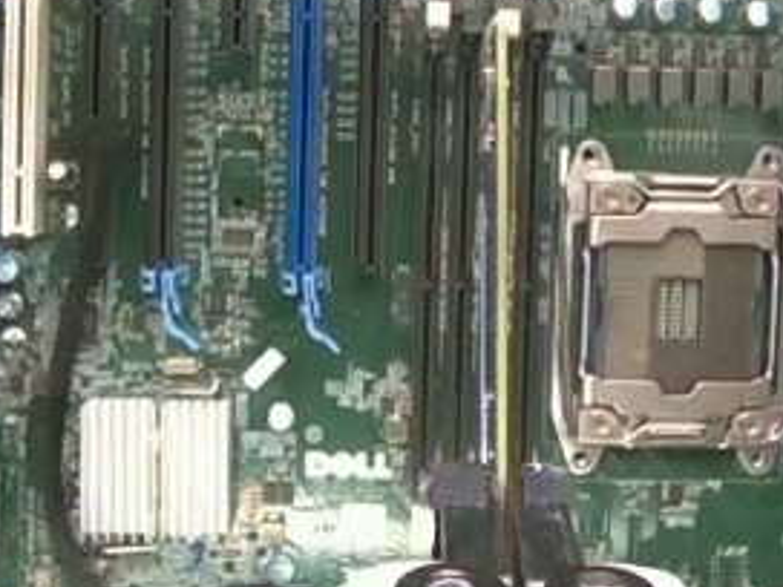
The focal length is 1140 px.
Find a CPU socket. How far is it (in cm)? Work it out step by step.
Pixel: (669, 343)
Endpoints: (675, 176), (675, 447)
Apparent size = 447 − 176 = 271 px
True size ≈ 8.3 cm
Distance = focal length × true size ÷ apparent size = 1140 × 8.3 ÷ 271 = 34.9 cm
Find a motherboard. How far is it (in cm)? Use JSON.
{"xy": [470, 105], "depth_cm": 34.3}
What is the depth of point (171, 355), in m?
0.34
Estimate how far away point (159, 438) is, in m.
0.34
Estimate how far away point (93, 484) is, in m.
0.34
